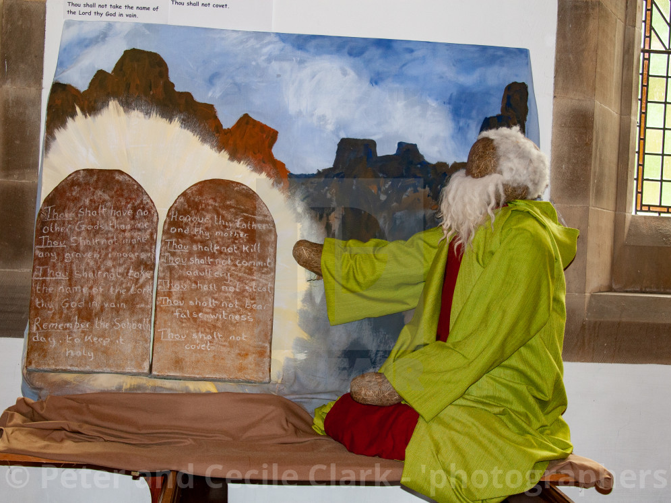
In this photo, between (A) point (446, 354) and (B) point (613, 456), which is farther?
(B) point (613, 456)

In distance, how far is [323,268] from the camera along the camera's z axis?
254 cm

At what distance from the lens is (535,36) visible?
2.83 metres

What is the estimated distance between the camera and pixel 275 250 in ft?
8.76

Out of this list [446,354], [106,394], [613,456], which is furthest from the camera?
[613,456]

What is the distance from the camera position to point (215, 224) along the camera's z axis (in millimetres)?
2645

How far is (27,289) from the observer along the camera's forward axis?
2.65 m

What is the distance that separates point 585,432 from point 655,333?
634 mm

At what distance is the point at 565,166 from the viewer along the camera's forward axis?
286cm

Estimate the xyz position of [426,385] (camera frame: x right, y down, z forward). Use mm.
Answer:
(326, 482, 2040)

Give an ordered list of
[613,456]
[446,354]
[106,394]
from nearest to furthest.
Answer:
[446,354]
[106,394]
[613,456]

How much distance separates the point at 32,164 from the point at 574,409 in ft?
9.61

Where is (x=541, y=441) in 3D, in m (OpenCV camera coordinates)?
(0.77, 0.71, 2.12)

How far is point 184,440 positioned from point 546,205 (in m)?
1.75

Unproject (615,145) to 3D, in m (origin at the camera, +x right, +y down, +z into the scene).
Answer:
(1.50, -0.57, 3.02)

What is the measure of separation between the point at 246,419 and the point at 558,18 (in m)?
2.45

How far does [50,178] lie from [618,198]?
287cm

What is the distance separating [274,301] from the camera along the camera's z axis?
267cm

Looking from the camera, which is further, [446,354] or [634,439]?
[634,439]

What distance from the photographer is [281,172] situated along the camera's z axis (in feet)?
8.78

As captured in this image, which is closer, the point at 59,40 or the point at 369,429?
the point at 369,429

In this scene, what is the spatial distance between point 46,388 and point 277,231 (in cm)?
128

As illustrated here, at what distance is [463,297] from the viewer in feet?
7.27
